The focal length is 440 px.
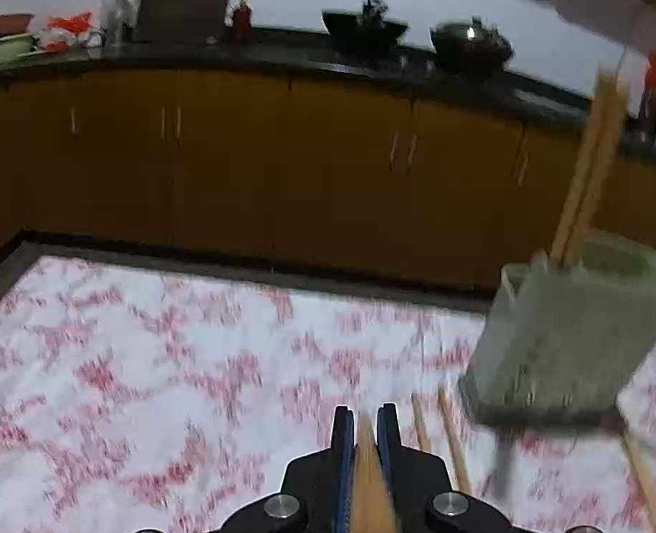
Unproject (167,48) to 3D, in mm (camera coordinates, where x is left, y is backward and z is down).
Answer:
(604, -1417, -816)

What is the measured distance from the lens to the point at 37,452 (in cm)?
22.0

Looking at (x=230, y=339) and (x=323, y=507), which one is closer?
(x=323, y=507)

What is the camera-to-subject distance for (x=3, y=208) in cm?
139.8

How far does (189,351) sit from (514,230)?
1.361 metres

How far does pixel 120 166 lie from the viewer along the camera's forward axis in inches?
55.42

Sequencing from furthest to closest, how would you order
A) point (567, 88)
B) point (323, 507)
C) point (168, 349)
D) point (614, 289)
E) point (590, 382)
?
point (567, 88) > point (168, 349) > point (590, 382) > point (614, 289) > point (323, 507)

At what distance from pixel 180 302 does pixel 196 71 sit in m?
1.116

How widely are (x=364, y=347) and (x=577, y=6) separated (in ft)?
6.446

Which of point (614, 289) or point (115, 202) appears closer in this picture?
point (614, 289)

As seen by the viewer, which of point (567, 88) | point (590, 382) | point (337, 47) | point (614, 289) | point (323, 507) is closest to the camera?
point (323, 507)

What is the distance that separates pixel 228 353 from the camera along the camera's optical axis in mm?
331

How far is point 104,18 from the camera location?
60.68 inches

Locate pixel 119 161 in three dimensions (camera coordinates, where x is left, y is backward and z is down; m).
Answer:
(0.733, -1.397, -0.378)

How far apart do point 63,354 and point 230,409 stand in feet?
0.479

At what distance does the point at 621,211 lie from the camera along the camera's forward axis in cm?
135.6

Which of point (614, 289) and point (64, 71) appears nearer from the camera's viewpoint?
point (614, 289)

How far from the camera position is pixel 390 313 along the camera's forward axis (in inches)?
15.95

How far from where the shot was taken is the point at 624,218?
4.481 ft

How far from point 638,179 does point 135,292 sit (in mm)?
1617

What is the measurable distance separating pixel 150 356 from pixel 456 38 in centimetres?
145.5

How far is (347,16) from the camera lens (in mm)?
1301

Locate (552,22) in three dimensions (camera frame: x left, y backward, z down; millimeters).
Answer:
(-941, -1528, -1098)
